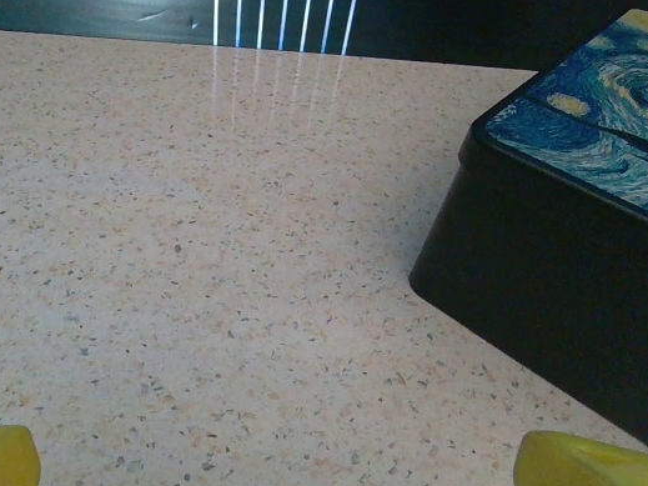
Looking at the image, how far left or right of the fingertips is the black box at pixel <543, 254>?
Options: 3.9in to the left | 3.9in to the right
3.9in to the right
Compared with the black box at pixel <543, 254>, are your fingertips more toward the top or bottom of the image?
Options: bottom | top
bottom
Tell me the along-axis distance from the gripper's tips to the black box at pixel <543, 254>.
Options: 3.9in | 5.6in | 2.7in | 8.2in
3.9in
